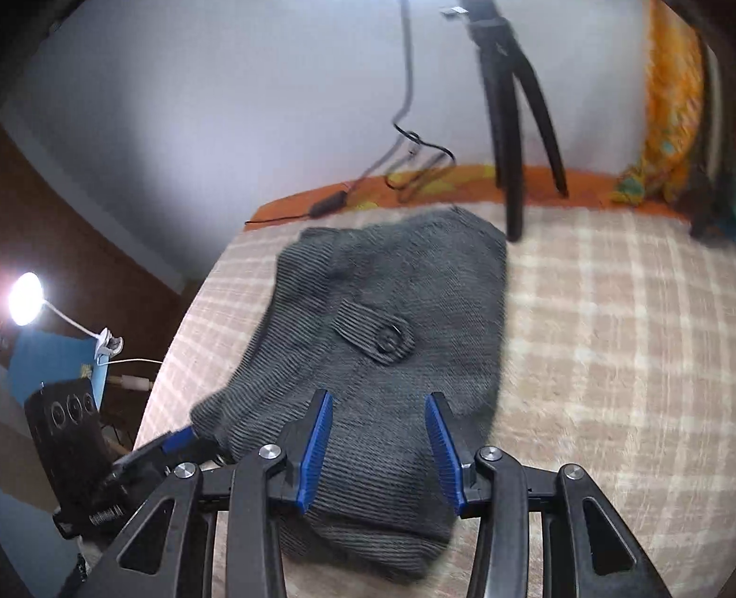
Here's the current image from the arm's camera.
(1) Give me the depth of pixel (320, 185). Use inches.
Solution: 17.7
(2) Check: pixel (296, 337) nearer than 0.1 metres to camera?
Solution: No.
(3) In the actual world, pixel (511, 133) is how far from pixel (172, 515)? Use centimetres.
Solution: 25.9
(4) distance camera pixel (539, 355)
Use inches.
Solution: 6.5
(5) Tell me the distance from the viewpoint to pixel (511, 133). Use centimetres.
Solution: 16.5
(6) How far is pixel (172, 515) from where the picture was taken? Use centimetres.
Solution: 4.3
